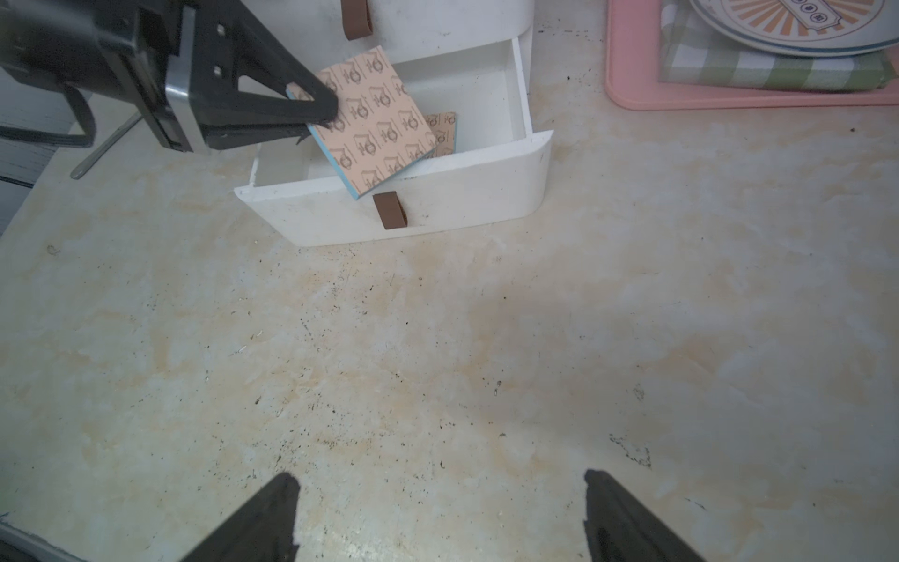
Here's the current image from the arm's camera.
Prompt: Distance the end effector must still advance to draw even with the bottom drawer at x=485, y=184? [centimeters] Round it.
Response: About 19 centimeters along the axis.

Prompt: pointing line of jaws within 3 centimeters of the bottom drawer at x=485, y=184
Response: No

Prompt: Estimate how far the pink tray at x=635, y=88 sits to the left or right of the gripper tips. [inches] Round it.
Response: My estimate is 7 inches to the right.

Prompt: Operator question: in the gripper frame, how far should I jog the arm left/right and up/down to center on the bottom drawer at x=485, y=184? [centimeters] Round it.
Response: Shift 3 centimeters to the right and 5 centimeters up.

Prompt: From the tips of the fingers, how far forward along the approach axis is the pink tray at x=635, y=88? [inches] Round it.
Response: 12 inches.

